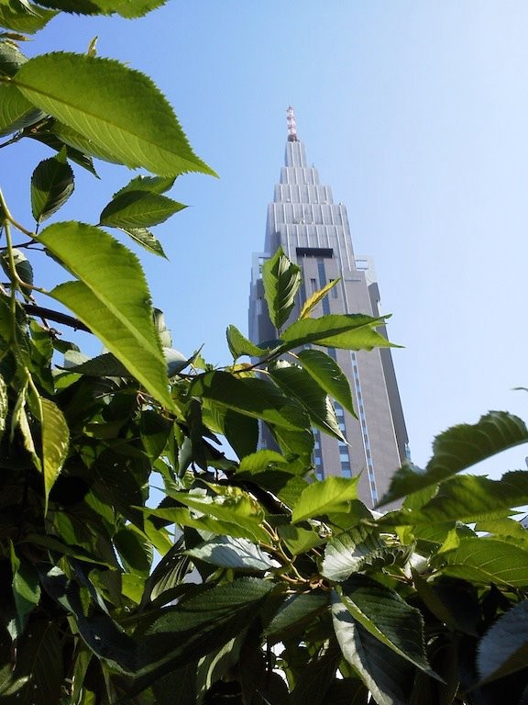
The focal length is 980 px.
The camera sees the spot at (315, 386) at a depth of 757mm.
The actual distance between the sunlit leaf at pixel (111, 110) and the dark shaded leaf at pixel (197, 628) is close to 284mm.
The vector from the spot at (137, 546) to the spot at (125, 82) has a length of 410mm.
